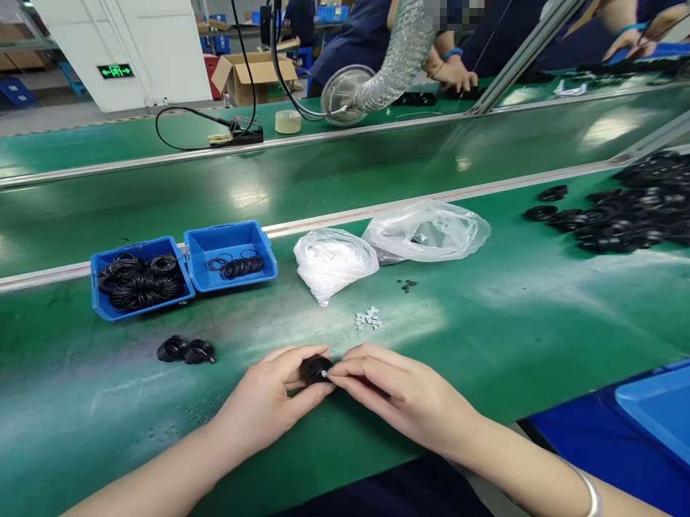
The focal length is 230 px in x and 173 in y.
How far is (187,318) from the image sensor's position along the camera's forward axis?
27.2cm

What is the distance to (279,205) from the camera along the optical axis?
0.767 meters

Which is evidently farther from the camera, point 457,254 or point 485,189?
point 485,189

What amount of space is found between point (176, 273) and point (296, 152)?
0.648 meters

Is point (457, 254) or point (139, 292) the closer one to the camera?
point (139, 292)

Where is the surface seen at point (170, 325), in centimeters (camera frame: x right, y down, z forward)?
(-23.8, 12.8, 26.2)

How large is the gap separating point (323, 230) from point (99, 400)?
40.4cm

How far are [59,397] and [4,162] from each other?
89.8 centimetres

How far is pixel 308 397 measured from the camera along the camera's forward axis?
0.222 metres

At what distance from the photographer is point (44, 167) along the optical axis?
406mm

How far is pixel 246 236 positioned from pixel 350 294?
21.5cm

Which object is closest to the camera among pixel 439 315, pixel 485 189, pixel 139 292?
pixel 139 292

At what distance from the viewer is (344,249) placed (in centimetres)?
37.7

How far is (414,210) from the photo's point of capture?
403mm

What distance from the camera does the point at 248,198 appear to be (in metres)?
0.682

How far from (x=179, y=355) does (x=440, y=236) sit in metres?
0.472

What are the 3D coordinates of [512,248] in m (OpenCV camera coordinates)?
(0.280, -0.023, 0.542)

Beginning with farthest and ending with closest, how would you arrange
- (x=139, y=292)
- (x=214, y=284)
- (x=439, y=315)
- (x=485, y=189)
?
(x=485, y=189) > (x=439, y=315) > (x=214, y=284) > (x=139, y=292)

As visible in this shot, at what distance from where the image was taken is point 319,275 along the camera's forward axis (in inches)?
13.30

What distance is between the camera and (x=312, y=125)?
74.4 centimetres

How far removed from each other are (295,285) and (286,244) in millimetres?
101

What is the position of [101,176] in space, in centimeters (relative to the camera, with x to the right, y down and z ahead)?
(-62.9, -29.8, 43.4)
